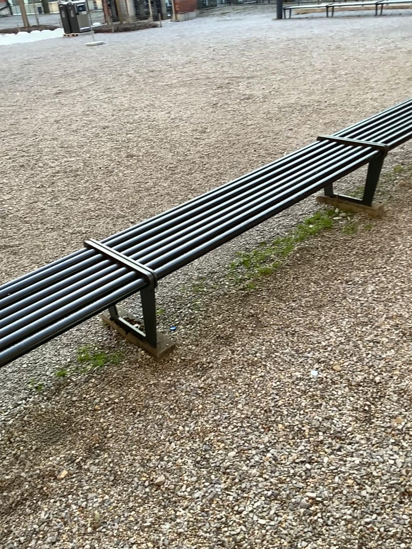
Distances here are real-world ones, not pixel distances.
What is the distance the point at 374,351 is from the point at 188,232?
1054 millimetres

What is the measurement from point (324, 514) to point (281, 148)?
3907 millimetres

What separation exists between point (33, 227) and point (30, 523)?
8.63 ft

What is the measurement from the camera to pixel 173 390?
2149 millimetres

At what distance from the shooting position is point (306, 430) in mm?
1867

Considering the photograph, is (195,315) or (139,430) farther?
(195,315)

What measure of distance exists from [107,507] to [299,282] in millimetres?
1614

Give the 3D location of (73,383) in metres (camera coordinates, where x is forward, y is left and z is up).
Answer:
(2.25, 0.62, -0.51)

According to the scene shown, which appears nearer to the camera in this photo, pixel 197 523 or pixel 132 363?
pixel 197 523

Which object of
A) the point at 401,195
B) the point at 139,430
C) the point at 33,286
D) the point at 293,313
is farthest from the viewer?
the point at 401,195

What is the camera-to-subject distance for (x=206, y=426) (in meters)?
1.94

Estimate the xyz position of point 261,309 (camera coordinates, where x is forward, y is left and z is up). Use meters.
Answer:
(2.60, -0.30, -0.19)

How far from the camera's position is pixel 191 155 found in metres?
4.86

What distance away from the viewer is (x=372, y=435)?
1.83 m

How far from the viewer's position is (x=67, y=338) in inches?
99.7

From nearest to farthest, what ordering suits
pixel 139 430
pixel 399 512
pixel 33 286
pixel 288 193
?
1. pixel 399 512
2. pixel 139 430
3. pixel 33 286
4. pixel 288 193

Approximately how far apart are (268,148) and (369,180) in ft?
5.66

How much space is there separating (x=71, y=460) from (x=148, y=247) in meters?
0.98

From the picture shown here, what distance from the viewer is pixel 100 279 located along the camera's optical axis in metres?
2.11

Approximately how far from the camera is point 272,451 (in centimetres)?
180

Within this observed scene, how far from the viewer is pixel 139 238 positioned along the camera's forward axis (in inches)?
94.3

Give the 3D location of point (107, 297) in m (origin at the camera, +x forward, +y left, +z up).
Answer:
(1.99, 0.41, -0.10)

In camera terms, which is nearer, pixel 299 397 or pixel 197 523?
pixel 197 523
